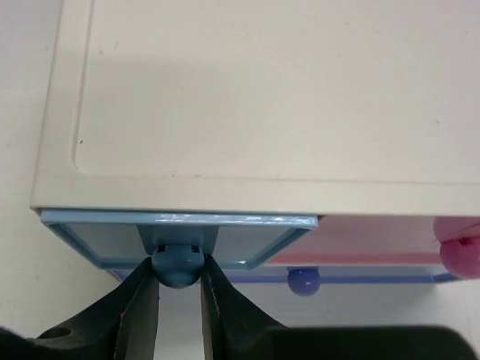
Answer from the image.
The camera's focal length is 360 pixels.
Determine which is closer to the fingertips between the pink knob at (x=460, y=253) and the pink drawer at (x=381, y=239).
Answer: the pink drawer
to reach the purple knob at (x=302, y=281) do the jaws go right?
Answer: yes
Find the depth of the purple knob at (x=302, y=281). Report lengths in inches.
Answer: roughly 9.1 inches
